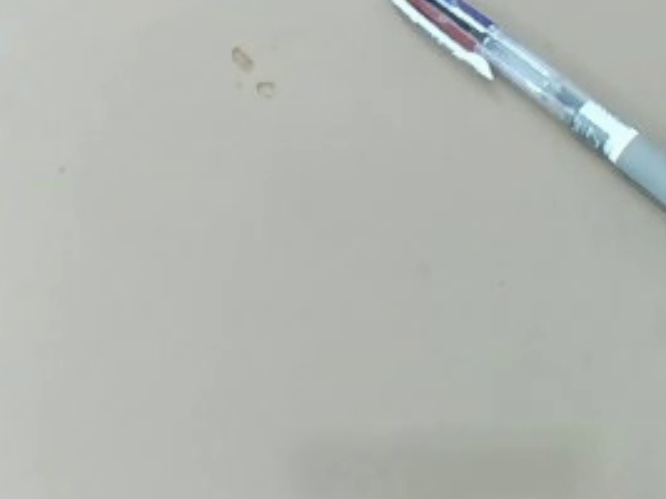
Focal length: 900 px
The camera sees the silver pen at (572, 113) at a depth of 24.2cm.
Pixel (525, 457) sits 23.6cm from the camera.
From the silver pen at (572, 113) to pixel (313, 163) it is 7.7cm.
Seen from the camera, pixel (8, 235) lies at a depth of 29.6cm.
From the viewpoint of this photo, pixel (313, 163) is 26.8cm away.
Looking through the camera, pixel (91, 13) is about 30.3cm away.
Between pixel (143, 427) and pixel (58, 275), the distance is 5.8cm.
